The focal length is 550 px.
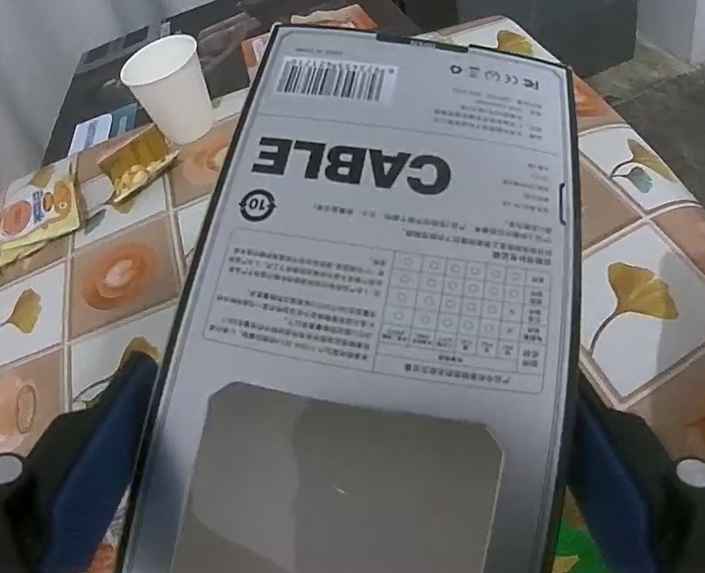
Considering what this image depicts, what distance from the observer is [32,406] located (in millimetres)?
329

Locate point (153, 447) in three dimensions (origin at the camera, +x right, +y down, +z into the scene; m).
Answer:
(-0.036, 0.030, 0.092)

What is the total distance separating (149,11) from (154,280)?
2.878 ft

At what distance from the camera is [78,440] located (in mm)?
82

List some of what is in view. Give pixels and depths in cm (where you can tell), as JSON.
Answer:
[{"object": "table", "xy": [632, 192], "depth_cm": 35.2}, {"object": "grey cable box", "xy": [376, 378]}]

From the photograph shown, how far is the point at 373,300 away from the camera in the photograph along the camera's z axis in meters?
0.099

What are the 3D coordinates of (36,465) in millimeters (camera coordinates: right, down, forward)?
(-51, 31, 75)

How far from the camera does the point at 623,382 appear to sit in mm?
279

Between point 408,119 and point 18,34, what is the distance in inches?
45.57

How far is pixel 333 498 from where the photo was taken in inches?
3.39

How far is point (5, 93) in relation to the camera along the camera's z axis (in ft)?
3.223

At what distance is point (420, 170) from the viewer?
0.108 m

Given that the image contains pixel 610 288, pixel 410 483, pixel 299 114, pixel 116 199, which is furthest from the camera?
pixel 116 199

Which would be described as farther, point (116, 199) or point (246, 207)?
point (116, 199)

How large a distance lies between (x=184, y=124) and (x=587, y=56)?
3.500 ft

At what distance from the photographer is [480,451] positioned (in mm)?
89

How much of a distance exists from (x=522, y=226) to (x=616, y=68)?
54.14 inches

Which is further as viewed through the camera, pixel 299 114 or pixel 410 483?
pixel 299 114
